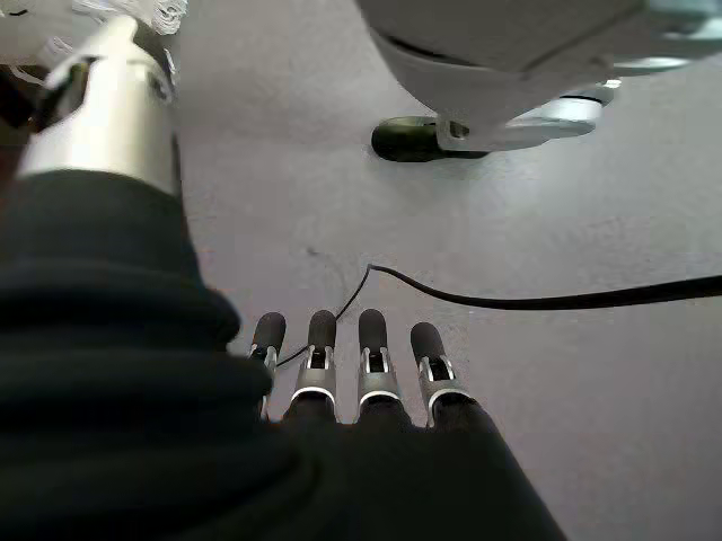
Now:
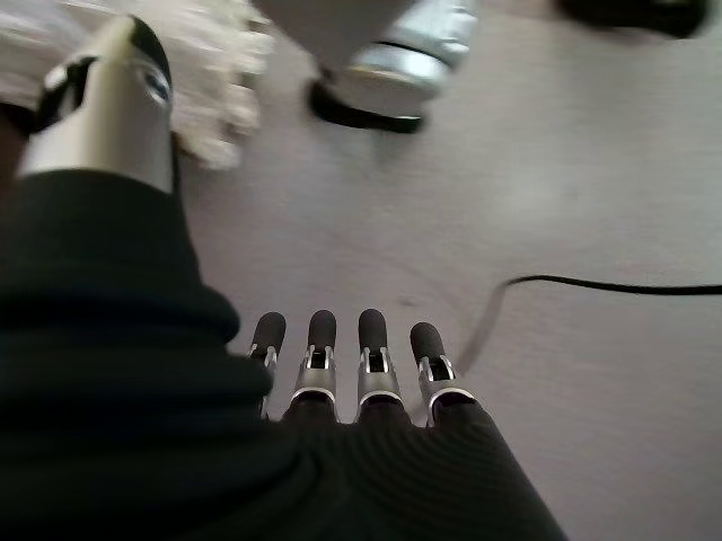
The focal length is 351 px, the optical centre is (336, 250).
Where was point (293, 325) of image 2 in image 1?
hidden
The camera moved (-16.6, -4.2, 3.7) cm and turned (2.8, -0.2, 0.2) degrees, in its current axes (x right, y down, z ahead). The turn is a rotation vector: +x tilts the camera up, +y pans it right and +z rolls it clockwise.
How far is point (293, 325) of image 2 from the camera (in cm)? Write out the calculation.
In image 1: hidden, so can't triangulate
Depth ~ 53.7 cm
